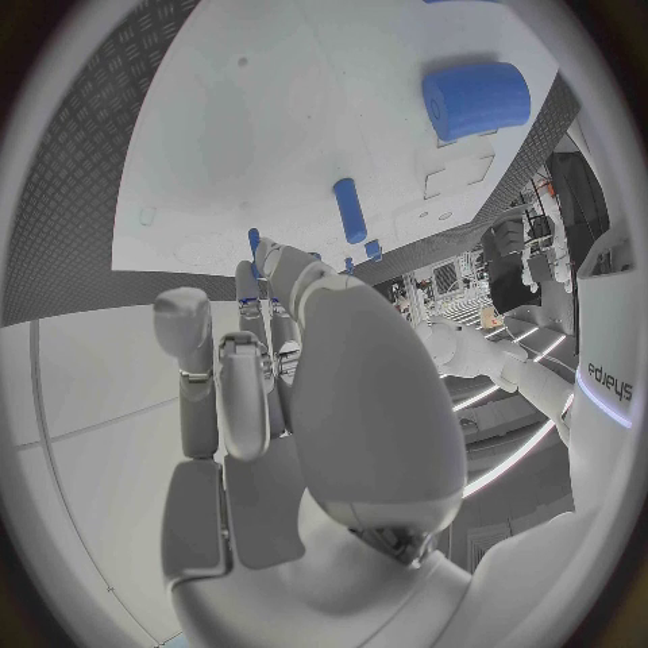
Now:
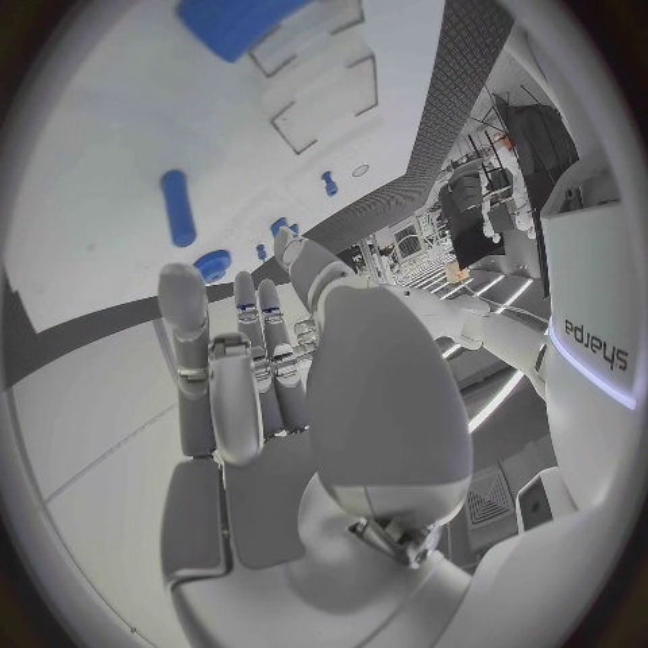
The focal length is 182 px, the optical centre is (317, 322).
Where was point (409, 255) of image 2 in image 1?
[446, 293]
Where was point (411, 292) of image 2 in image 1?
[461, 329]
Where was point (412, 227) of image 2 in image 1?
[451, 264]
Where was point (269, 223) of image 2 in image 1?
[365, 241]
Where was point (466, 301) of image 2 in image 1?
[507, 345]
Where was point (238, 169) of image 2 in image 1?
[377, 193]
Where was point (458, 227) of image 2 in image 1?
[497, 271]
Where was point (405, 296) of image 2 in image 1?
[456, 332]
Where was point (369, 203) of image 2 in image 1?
[434, 240]
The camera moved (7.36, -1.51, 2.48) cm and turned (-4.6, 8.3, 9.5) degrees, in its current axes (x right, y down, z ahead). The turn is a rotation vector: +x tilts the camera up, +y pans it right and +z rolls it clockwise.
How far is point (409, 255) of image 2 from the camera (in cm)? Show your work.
In image 1: (446, 293)
Lens distortion: too large to triangulate
Estimated depth ≈ 209.1 cm
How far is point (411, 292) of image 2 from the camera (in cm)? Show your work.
In image 1: (461, 329)
Lens distortion: too large to triangulate
Estimated depth ≈ 36.8 cm
